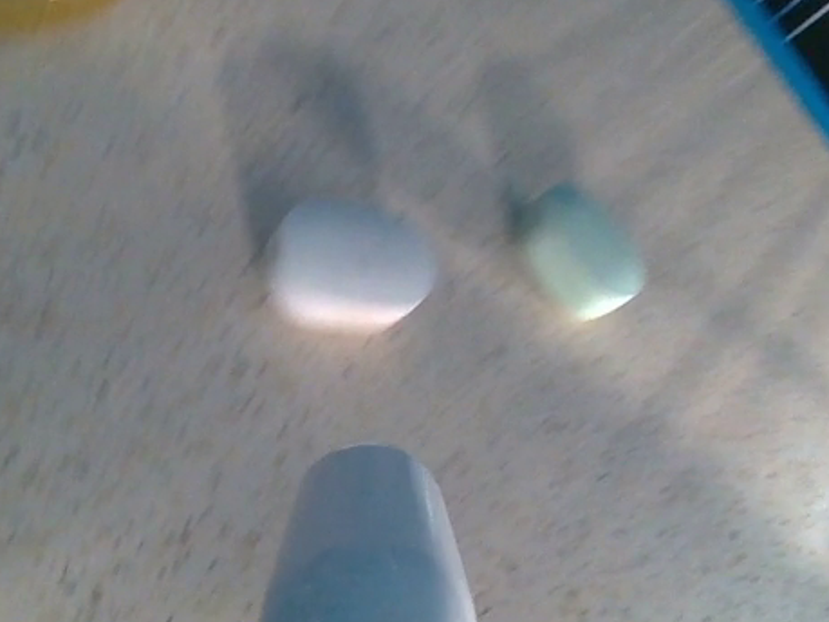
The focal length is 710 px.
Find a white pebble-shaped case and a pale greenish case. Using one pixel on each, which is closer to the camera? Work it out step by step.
White pebble-shaped case: at (351, 263), depth ~ 23.4 cm
Pale greenish case: at (586, 252), depth ~ 29.8 cm
Compare the depths: 23.4 < 29.8
Closer to the camera: white pebble-shaped case
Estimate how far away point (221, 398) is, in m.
0.227
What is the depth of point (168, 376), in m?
0.221
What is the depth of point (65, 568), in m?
0.191
